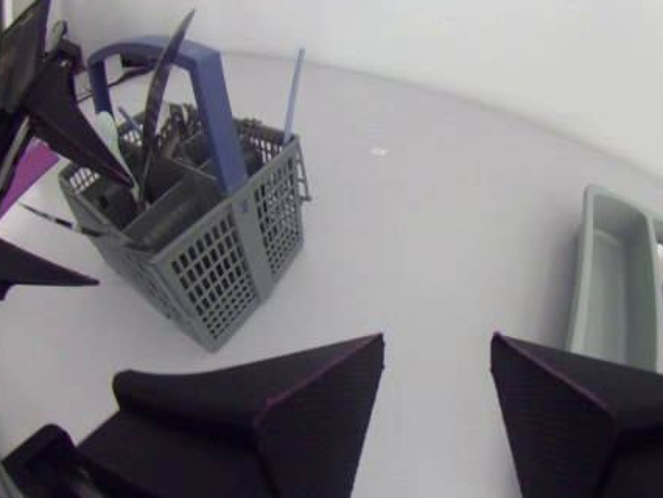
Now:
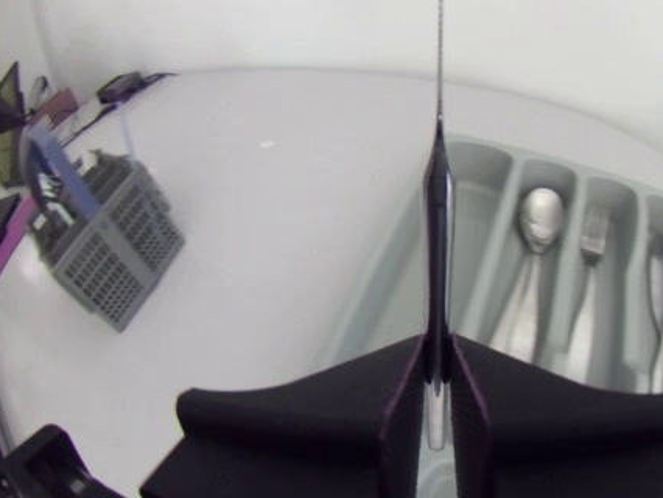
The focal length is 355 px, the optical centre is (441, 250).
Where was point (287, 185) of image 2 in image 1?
[420, 202]
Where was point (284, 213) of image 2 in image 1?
[429, 233]
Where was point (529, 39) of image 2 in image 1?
[618, 102]
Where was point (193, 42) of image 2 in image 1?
[249, 21]
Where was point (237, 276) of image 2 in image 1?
[393, 297]
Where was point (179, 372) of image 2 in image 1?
hidden
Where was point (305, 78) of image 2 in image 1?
[389, 89]
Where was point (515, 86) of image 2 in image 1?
[594, 141]
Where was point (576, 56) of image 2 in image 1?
[653, 125]
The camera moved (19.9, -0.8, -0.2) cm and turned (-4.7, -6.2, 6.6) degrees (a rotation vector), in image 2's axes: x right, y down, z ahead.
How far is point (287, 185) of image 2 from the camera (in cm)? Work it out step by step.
Match in image 1: (420, 202)
Lens distortion: too large to triangulate
Depth by eye ≈ 39.8 cm
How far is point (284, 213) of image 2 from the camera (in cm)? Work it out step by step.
Match in image 1: (429, 233)
Lens distortion: too large to triangulate
Depth by eye ≈ 36.7 cm
